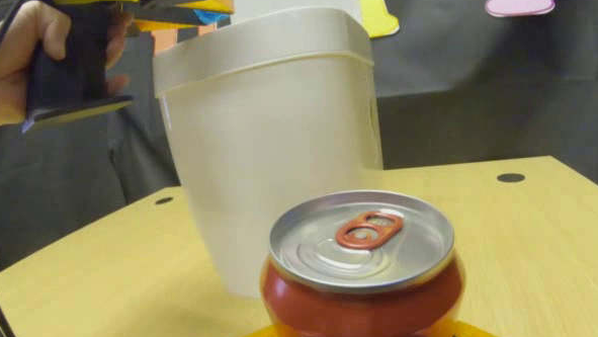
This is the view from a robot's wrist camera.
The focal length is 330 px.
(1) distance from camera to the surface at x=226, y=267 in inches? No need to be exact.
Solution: 13
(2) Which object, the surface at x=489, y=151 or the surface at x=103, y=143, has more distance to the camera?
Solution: surface at x=103, y=143
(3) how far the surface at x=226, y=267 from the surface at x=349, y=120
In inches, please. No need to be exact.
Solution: 9
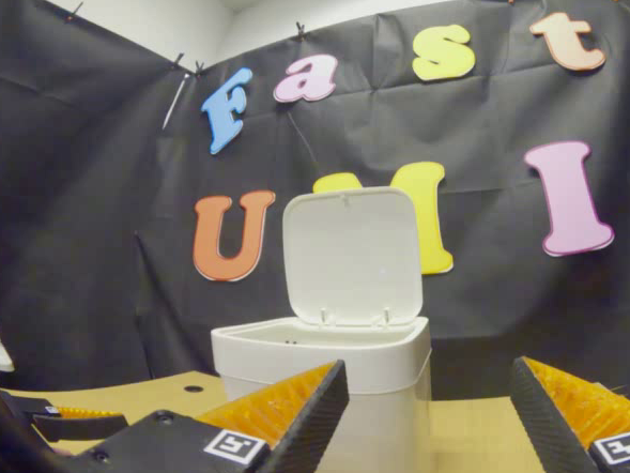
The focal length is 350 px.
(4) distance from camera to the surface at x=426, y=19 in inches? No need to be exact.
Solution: 35
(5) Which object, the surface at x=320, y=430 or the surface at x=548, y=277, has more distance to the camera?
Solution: surface at x=548, y=277
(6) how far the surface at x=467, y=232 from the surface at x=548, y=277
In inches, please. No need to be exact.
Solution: 9
